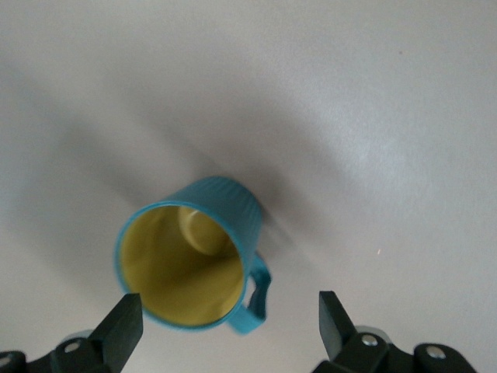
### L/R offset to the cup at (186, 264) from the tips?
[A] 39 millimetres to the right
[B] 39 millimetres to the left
B

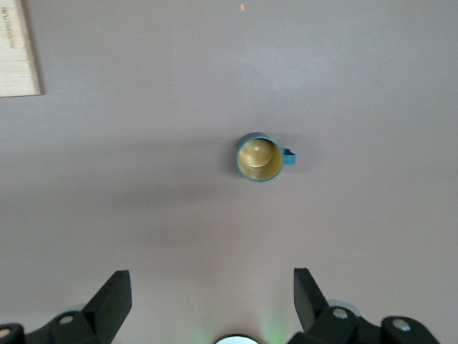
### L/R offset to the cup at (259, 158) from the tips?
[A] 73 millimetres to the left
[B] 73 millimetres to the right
B

